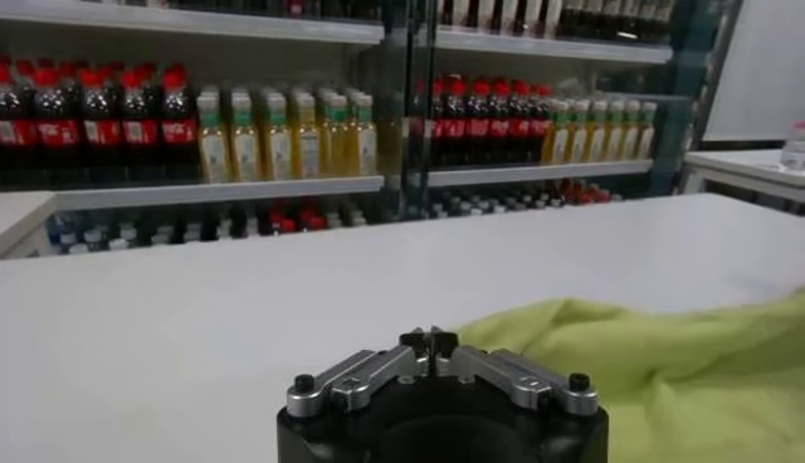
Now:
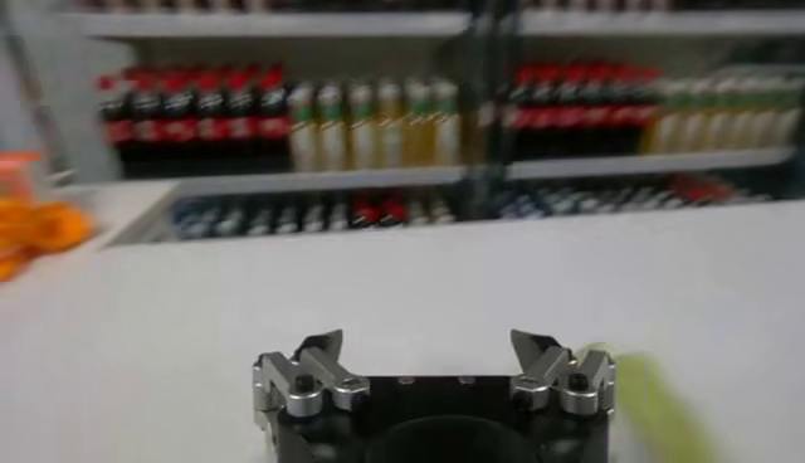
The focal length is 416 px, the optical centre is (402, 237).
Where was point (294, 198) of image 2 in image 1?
[201, 212]
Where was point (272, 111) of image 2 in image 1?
[175, 115]
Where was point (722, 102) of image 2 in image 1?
[599, 119]
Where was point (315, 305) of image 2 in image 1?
[261, 310]
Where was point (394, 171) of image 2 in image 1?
[313, 181]
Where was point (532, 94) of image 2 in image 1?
[446, 106]
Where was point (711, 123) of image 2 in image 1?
[592, 138]
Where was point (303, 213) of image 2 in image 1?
[211, 228]
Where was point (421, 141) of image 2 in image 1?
[340, 151]
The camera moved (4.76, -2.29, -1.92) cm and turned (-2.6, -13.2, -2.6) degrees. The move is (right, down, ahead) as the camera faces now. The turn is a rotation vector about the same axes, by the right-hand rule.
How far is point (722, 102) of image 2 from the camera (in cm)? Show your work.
Same point in image 1: (599, 119)
Lens distortion: small
Without the rotation = (599, 119) rotated by (2.6, 13.2, 2.6) degrees = (745, 91)
Parallax in x = 745 − 722 = 23 px
Pixels from centre = 745 − 402 = 343 px
Depth = (focal length × move right − pixels from centre × move ahead) ÷ parallax = (416 × 4.76 − 343 × (-1.92)) ÷ 23 = (1980.16 − (-658.56)) ÷ 23 = 2638.72 ÷ 23 = 114.7 cm
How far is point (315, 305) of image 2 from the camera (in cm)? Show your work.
Same point in image 1: (261, 310)
Lens distortion: small
Without the rotation = (261, 310) rotated by (2.6, 13.2, 2.6) degrees = (360, 284)
Parallax in x = 360 − 315 = 45 px
Pixels from centre = 360 − 402 = -42 px
Depth = (focal length × move right − pixels from centre × move ahead) ÷ parallax = (416 × 4.76 − (-42) × (-1.92)) ÷ 45 = (1980.16 − 80.64) ÷ 45 = 1899.52 ÷ 45 = 42.2 cm
